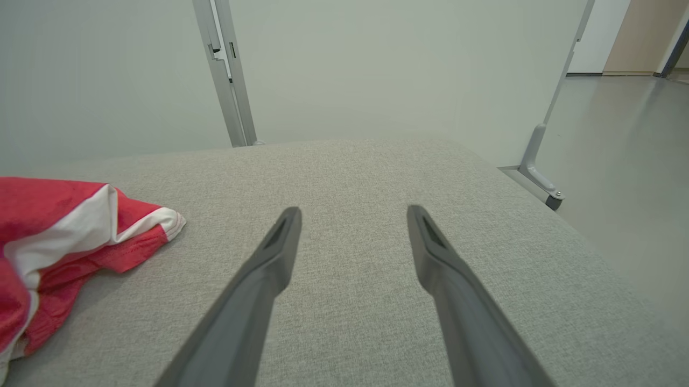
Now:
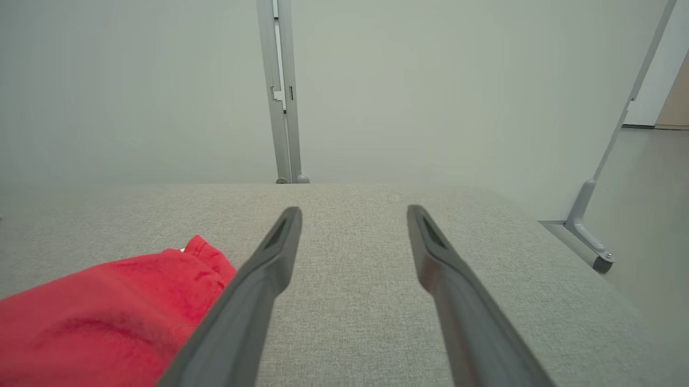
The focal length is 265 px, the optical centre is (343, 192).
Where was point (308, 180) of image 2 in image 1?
[264, 143]
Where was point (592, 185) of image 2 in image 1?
[542, 128]
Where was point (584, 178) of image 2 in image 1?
[535, 123]
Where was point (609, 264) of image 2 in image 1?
[559, 201]
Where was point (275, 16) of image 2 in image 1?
out of view
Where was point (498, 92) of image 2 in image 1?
[450, 37]
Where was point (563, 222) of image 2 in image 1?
[517, 167]
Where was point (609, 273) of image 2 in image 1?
[559, 209]
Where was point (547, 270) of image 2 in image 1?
[493, 201]
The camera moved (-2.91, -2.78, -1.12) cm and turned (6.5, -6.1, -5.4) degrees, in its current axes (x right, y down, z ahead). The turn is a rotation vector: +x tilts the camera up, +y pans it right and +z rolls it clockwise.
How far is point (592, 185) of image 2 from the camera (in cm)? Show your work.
In image 1: (542, 128)
Lens distortion: too large to triangulate
Depth by eye ~ 83.7 cm
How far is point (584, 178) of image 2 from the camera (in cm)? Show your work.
In image 1: (535, 123)
Lens distortion: too large to triangulate
Depth by eye ~ 84.3 cm
